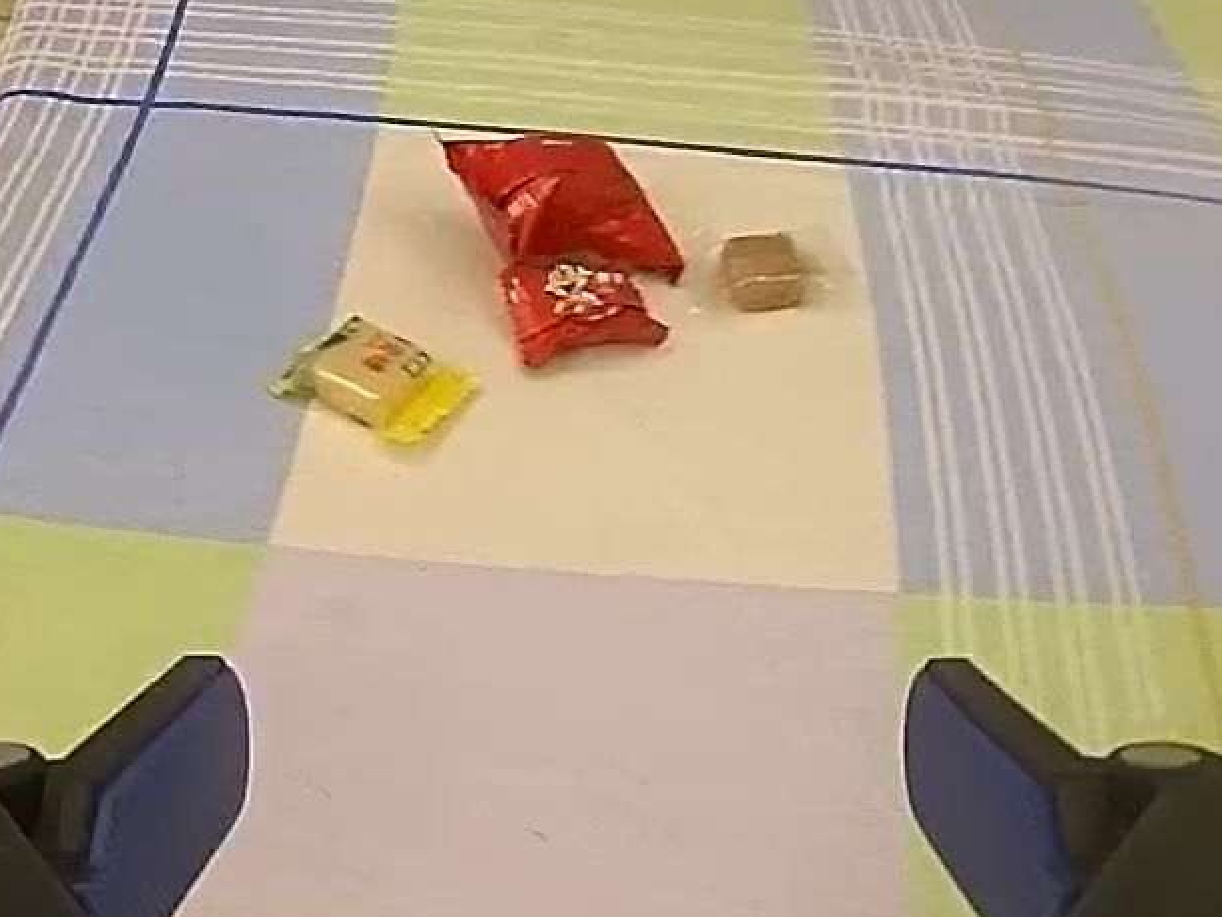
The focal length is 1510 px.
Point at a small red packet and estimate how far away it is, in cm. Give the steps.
Position in the image: (582, 312)
Endpoints: (507, 321), (643, 293)
Apparent size = √((643 - 507)² + (321 - 293)²) = 139 px
Real size ≈ 3.6 cm
Depth = focal length · real size / apparent size = 1510 · 3.6 / 139 = 39.1 cm
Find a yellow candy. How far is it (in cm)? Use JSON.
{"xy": [376, 378], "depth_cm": 36.6}
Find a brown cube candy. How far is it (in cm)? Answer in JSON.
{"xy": [767, 271], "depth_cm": 41.2}
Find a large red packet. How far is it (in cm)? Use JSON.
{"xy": [562, 201], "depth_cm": 39.9}
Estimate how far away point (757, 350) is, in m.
0.403
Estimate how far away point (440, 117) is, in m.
0.474
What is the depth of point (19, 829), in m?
0.086
